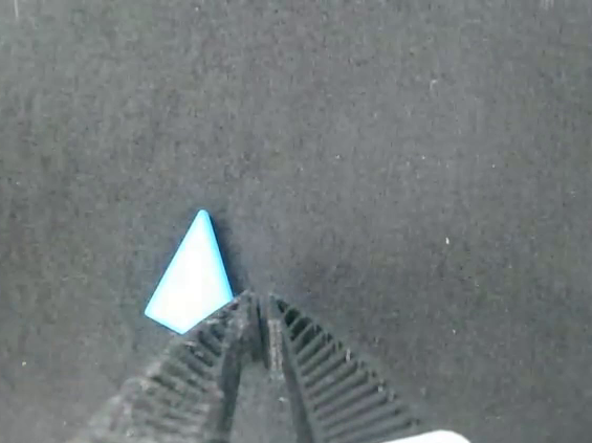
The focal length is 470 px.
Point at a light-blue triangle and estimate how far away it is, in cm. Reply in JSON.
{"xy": [194, 287], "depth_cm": 14.1}
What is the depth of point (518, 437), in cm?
15.4
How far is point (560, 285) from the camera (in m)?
0.156
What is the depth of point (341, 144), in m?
0.152
